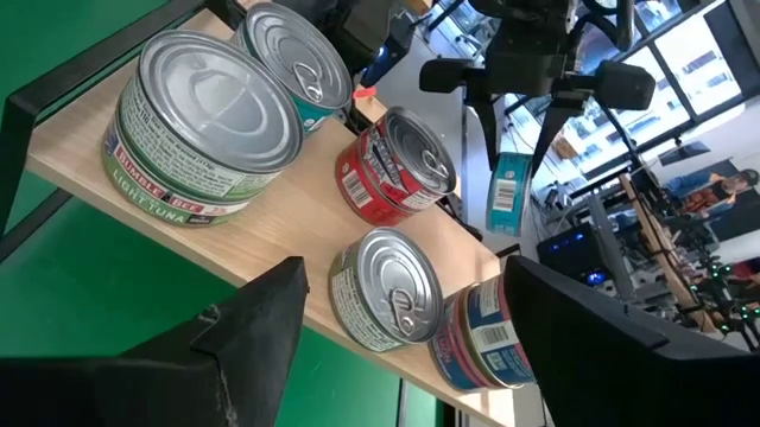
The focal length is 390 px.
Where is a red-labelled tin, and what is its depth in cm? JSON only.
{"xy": [398, 167], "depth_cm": 29.1}
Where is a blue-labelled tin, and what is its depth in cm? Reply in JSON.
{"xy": [481, 338], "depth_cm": 27.6}
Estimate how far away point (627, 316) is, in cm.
6.9
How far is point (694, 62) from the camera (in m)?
3.569
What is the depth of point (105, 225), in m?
0.325
